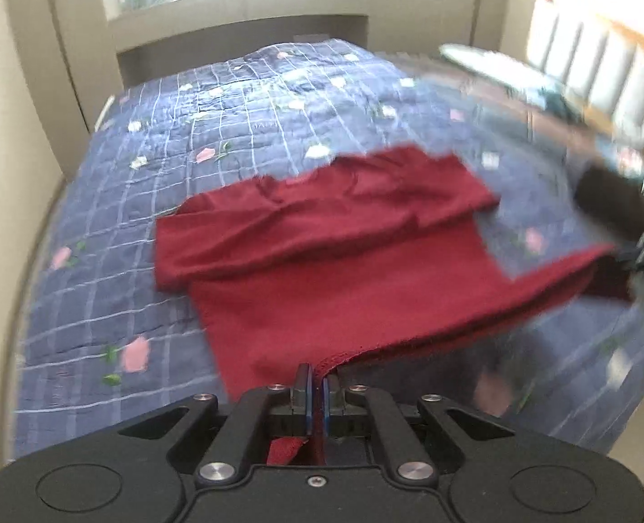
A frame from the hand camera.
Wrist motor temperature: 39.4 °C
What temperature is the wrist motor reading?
39.4 °C

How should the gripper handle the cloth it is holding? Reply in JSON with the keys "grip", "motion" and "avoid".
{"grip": "pinch the edge of the fabric lightly but securely", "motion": "lift and fold it over slowly", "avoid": "pulling hard enough to stretch or drag the cloth"}

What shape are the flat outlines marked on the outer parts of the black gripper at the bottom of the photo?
They are round, like circles or slightly flattened ovals.

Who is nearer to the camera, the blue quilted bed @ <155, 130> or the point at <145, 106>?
the blue quilted bed @ <155, 130>

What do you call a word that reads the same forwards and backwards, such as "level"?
A word like that is called a palindrome.

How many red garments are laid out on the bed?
There is one red garment on the bed.

